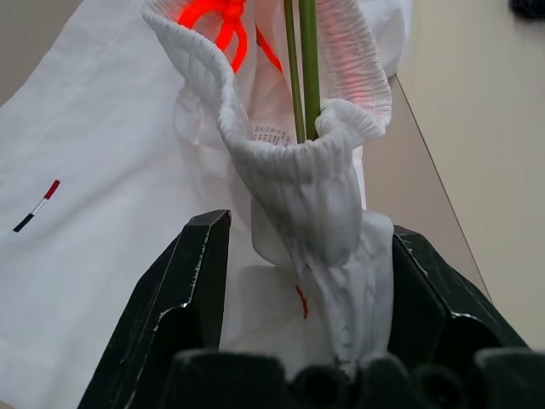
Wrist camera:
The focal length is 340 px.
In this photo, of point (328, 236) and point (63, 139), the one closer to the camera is point (328, 236).
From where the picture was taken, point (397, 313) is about 2.7 in away.
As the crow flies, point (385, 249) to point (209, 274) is 1.5 in.
